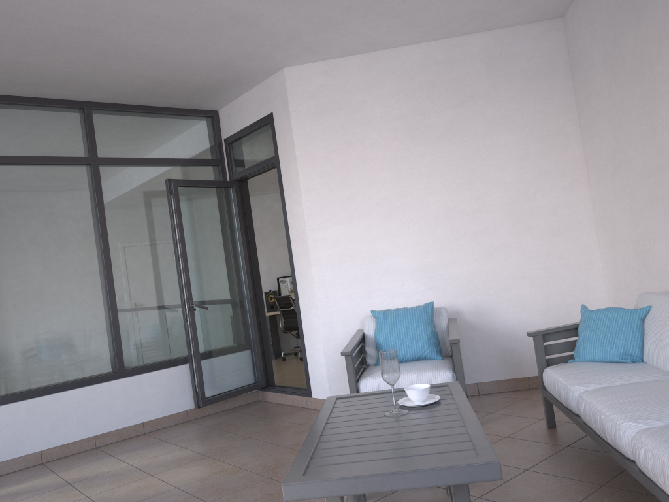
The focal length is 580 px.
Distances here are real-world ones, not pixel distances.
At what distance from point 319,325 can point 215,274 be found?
1.19 m

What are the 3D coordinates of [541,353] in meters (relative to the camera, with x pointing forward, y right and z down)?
(3.58, 1.28, 0.63)

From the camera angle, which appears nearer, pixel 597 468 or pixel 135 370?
pixel 597 468

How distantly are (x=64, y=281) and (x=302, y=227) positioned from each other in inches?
78.6

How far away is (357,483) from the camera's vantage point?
6.16ft

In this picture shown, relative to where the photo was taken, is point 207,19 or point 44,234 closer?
point 207,19

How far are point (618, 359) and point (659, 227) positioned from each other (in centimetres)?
88

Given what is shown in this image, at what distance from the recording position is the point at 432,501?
274 centimetres

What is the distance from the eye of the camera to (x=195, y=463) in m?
3.88

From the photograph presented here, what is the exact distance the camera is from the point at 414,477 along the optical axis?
1859 mm

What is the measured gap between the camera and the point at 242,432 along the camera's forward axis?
14.9 ft

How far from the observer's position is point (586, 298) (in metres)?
4.57

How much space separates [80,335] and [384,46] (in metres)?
3.44

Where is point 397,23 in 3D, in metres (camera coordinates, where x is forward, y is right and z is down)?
(4.31, 0.47, -1.69)

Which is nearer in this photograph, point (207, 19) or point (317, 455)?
point (317, 455)

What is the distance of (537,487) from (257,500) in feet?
4.67

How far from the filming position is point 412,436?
224 centimetres

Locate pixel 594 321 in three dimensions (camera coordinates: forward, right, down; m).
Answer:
(3.40, 1.52, 0.42)

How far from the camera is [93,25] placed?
12.0ft

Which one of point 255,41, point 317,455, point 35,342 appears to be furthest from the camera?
point 35,342

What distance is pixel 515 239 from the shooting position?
15.2 feet

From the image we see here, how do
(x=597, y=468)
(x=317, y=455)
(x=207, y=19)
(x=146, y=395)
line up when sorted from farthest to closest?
1. (x=146, y=395)
2. (x=207, y=19)
3. (x=597, y=468)
4. (x=317, y=455)

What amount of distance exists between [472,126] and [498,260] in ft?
3.62
